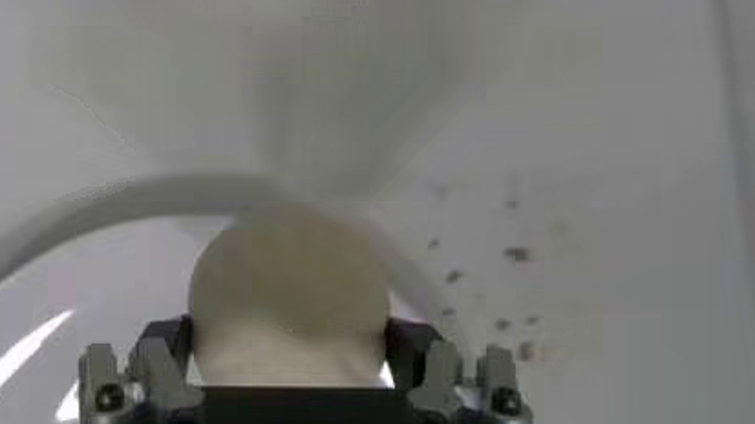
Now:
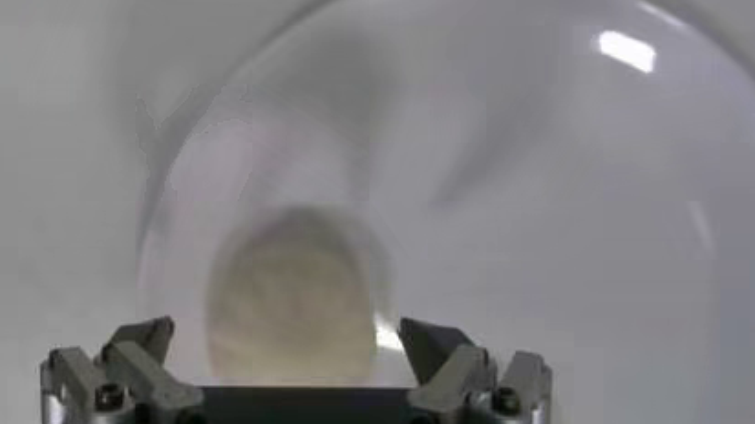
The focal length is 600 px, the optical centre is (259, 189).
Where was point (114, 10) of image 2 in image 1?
out of view
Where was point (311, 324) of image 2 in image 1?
out of view
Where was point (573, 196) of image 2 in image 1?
hidden
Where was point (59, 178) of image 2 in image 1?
out of view
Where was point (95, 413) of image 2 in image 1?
on the gripper
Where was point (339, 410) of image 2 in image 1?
on the gripper
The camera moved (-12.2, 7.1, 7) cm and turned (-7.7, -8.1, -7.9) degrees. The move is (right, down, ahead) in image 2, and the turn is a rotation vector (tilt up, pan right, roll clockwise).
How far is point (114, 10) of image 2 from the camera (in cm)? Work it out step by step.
Same point in image 1: out of view, so can't triangulate
Depth by eye ~ 29.7 cm
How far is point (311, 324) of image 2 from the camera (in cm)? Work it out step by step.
Same point in image 1: out of view, so can't triangulate
Depth by eye ~ 29.6 cm
